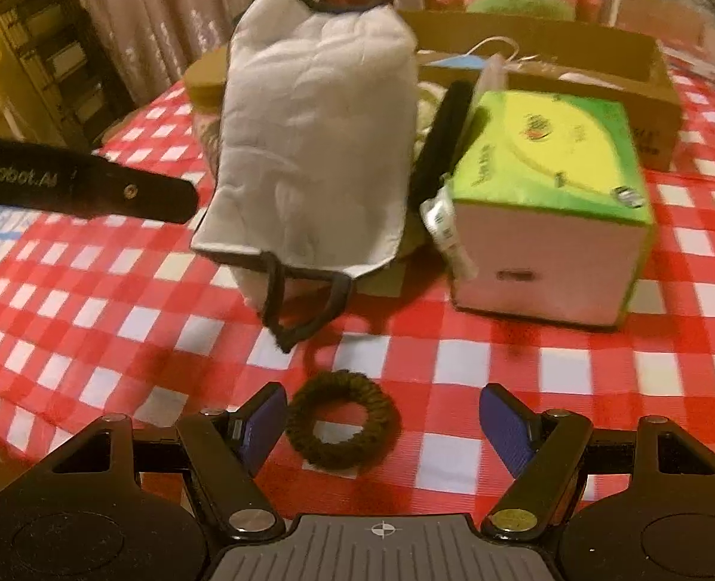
Input: which one closer to camera, the point at (90, 7) or the point at (173, 544)?
Output: the point at (173, 544)
Input: the point at (678, 528) further than 2 centimetres from cam
Output: yes
Input: distance camera the point at (527, 314)
Output: 23.1 centimetres
Input: Estimate the distance from the camera to the point at (533, 341).
Output: 22.7 centimetres
Input: If I'm looking through this camera, how far away is the point at (521, 270)?
Output: 20.9 centimetres
Input: Measure the point at (521, 270) to the point at (527, 314), straight line.
Output: 3.4 centimetres
Input: What's the range from the camera to the point at (270, 231)?
Output: 23.4 centimetres
